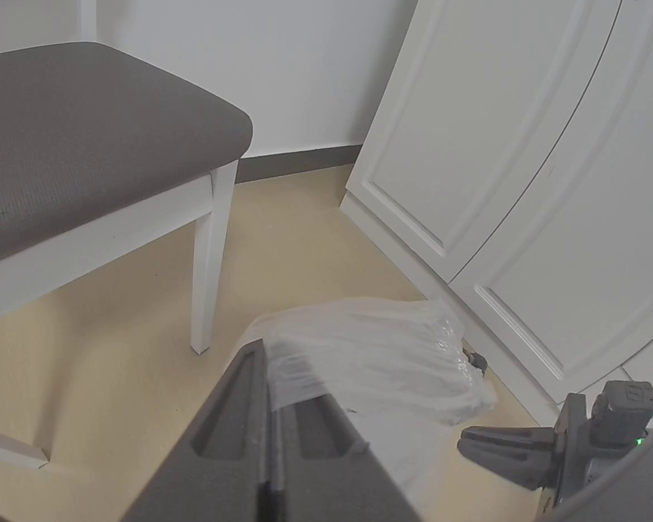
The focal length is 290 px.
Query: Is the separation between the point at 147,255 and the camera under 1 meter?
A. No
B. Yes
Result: B. Yes
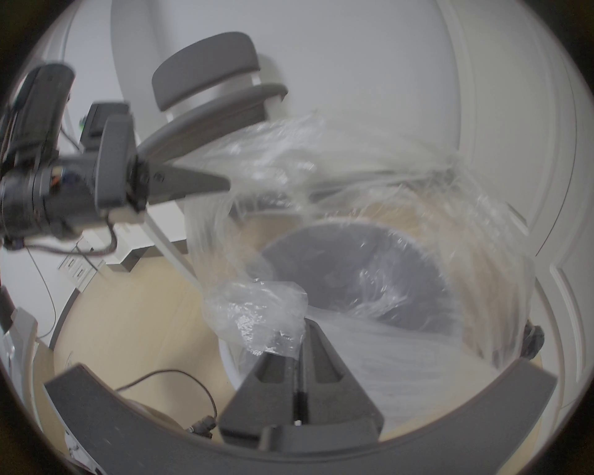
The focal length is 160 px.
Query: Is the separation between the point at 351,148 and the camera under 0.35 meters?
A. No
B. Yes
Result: A. No
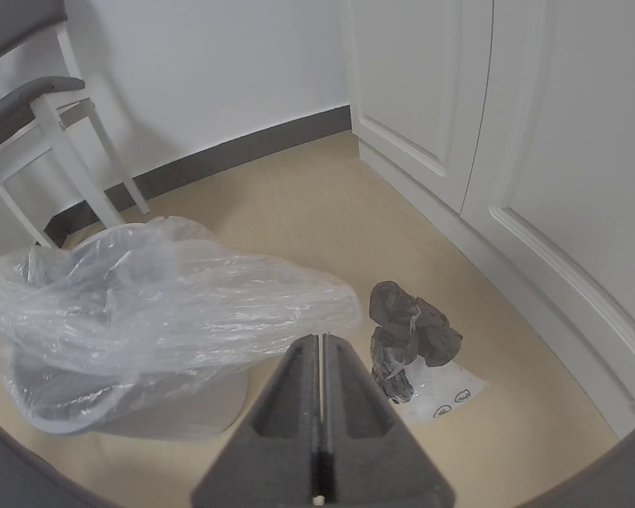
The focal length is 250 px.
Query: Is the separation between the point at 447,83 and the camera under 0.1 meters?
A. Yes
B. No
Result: B. No
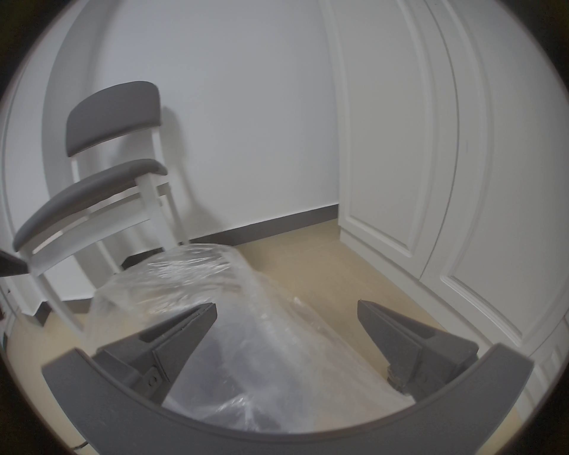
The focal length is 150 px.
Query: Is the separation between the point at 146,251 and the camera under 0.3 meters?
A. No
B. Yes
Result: A. No
